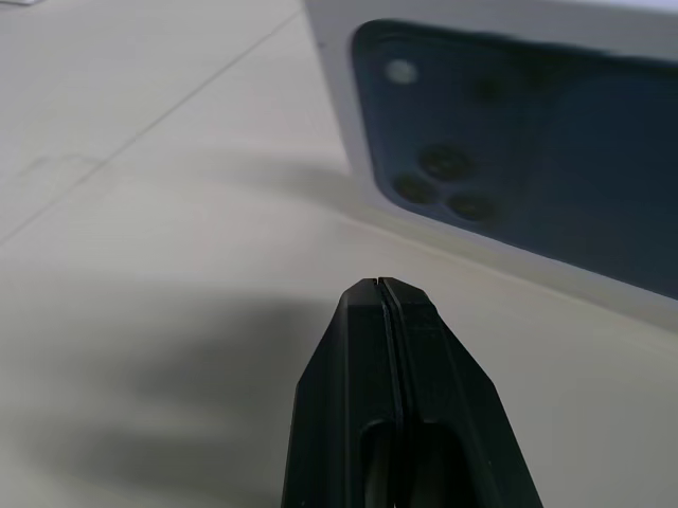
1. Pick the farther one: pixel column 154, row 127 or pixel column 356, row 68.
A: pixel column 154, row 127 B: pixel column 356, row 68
A
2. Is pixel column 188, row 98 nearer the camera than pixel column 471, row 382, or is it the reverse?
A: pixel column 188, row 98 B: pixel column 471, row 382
B
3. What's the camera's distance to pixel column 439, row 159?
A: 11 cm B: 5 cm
A
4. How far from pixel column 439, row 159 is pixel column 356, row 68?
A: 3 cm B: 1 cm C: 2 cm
A
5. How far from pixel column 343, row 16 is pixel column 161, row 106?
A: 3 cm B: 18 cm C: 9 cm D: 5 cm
B
